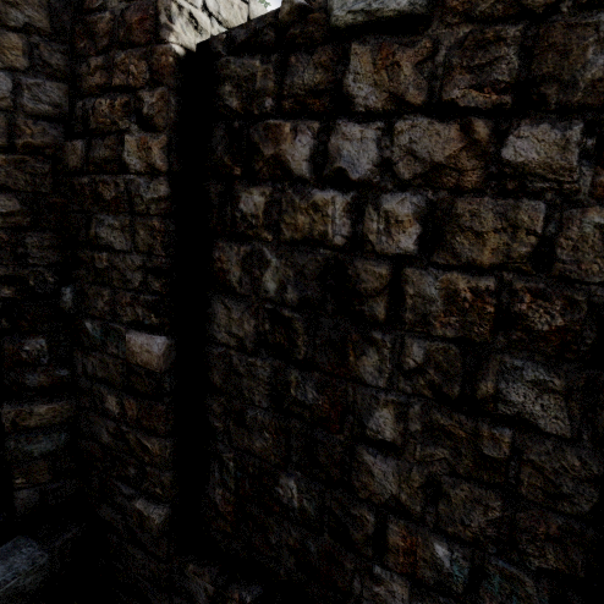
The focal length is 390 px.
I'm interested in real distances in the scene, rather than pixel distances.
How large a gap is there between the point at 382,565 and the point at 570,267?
2.60 m

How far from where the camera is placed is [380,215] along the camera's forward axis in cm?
262

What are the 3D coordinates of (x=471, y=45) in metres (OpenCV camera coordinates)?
(1.00, -1.52, 2.21)

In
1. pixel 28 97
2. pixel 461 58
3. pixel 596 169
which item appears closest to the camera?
pixel 596 169

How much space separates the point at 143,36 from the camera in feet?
9.68

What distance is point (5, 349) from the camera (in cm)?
375

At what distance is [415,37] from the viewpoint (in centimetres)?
234

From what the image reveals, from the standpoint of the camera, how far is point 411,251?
2.58 m

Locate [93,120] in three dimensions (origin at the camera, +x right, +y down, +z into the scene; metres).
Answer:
(-1.81, -1.59, 3.33)

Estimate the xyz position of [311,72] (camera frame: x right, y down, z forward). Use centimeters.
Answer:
(7, -163, 267)

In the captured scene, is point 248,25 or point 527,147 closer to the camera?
point 527,147

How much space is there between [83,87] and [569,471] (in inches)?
183

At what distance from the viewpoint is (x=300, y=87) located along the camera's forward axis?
273 centimetres

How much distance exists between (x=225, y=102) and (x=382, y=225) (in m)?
1.62

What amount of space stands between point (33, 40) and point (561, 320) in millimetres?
4544

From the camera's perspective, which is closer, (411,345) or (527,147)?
(527,147)

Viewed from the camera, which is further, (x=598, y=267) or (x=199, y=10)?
(x=199, y=10)

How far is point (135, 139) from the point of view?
3.14 metres

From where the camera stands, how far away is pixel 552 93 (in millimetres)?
2078

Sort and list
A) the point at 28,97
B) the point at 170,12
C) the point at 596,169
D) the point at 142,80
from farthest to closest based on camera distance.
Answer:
1. the point at 28,97
2. the point at 142,80
3. the point at 170,12
4. the point at 596,169

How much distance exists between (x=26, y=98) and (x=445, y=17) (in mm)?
3412

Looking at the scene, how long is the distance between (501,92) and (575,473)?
231cm

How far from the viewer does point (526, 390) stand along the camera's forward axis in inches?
95.8
